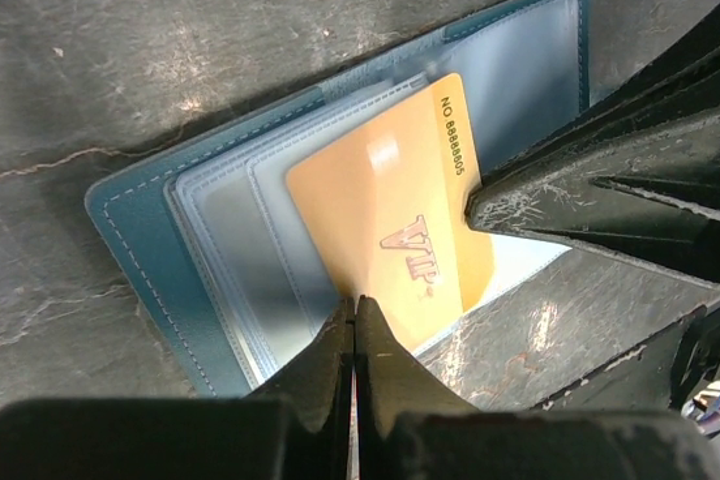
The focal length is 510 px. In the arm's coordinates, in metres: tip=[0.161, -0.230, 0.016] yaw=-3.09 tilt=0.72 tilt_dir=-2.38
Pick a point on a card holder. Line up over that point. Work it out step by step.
Card holder: pixel (144, 231)
Going straight down, the gripper lands at: (345, 305)
Offset right in the picture ≈ -0.051 m
Offset up in the picture ≈ 0.035 m
Picture right, in the arm's axes = (cos(yaw), sin(yaw)) = (cos(-3.09), sin(-3.09)) = (-0.999, -0.052)
Picture up, in the arm's axes = (-sin(yaw), cos(yaw)) = (0.052, -0.999)
Move = offset right × picture right + offset up × picture up = -0.051 × (-0.999, -0.052) + 0.035 × (0.052, -0.999) = (0.053, -0.032) m
Target = tip + move = (0.161, -0.230) + (0.053, -0.032) = (0.214, -0.262) m
Length of the move = √(0.053² + (-0.032)²) = 0.062 m
Lined up before moving (within 0.02 m)? 0.062 ≥ 0.02, so no
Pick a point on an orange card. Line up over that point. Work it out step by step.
Orange card: pixel (393, 218)
Going straight down, the gripper lands at: (345, 305)
Offset right in the picture ≈ 0.015 m
Offset up in the picture ≈ 0.025 m
Picture right, in the arm's axes = (cos(yaw), sin(yaw)) = (cos(-3.09), sin(-3.09)) = (-0.999, -0.052)
Picture up, in the arm's axes = (-sin(yaw), cos(yaw)) = (0.052, -0.999)
Move = offset right × picture right + offset up × picture up = 0.015 × (-0.999, -0.052) + 0.025 × (0.052, -0.999) = (-0.014, -0.026) m
Target = tip + move = (0.161, -0.230) + (-0.014, -0.026) = (0.147, -0.256) m
Length of the move = √((-0.014)² + (-0.026)²) = 0.030 m
Lined up before moving (within 0.02 m)? 0.030 ≥ 0.02, so no
